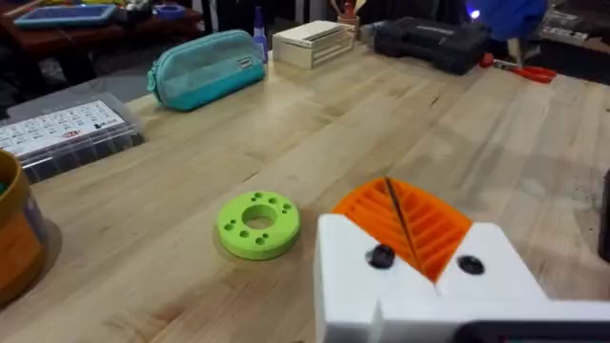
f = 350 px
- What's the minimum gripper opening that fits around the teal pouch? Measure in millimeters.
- ~103 millimeters
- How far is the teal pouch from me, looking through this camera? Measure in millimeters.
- ~619 millimeters
